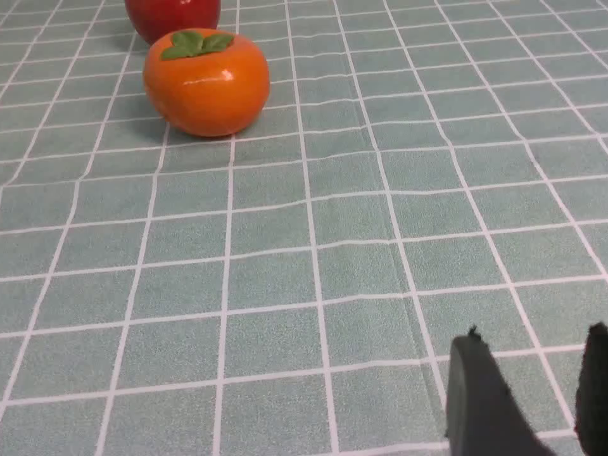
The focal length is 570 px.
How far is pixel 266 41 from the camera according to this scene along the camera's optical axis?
1.694 feet

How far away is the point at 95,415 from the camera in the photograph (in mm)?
251

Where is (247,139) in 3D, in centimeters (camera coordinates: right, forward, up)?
(-3.9, 40.0, 6.1)

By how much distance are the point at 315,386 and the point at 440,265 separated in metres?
0.095

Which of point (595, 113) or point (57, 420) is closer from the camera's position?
point (57, 420)

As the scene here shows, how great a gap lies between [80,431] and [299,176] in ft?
0.629

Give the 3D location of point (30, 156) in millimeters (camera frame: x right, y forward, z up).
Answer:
(-191, 407, 50)

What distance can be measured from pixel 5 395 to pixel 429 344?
195mm

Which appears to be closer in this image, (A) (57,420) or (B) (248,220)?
(A) (57,420)

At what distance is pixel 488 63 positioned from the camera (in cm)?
45.3

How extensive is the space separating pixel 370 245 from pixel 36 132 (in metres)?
0.274

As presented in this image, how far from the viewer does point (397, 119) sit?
405 millimetres

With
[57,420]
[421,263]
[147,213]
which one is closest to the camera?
[57,420]

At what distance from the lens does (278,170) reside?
371 millimetres

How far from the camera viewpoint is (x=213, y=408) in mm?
248

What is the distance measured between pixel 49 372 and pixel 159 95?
0.612 ft

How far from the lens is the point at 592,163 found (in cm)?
35.1

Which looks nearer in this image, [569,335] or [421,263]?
[569,335]

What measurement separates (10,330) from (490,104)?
0.335m

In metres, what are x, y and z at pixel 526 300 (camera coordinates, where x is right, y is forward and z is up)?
(0.107, 0.276, -0.035)

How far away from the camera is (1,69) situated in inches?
20.38

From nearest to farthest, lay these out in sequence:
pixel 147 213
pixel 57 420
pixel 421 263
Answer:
pixel 57 420 → pixel 421 263 → pixel 147 213

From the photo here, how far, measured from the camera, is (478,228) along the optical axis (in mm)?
316
